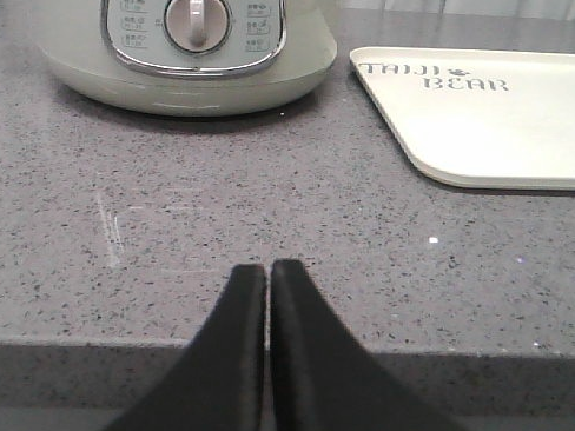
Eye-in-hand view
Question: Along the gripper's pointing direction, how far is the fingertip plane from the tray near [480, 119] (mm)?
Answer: Around 335 mm

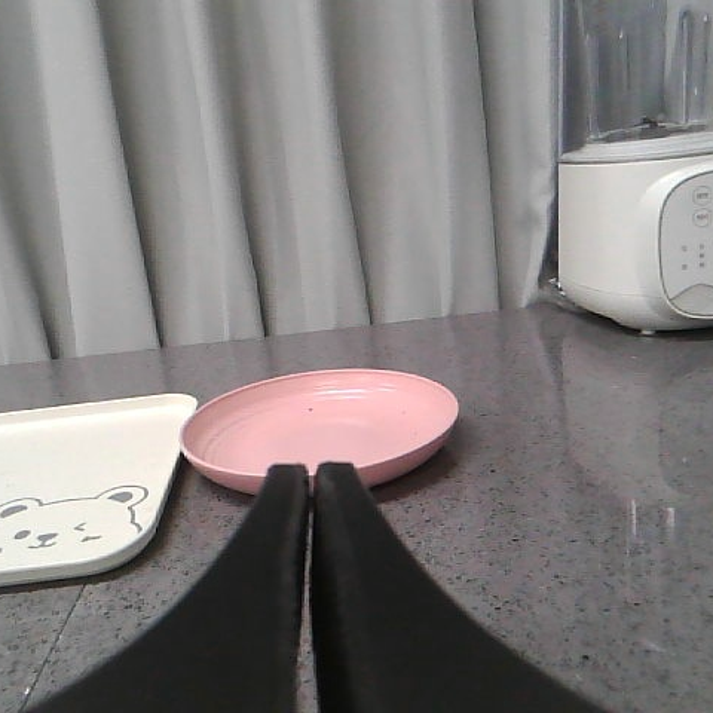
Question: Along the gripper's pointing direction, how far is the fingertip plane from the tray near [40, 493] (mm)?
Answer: Around 333 mm

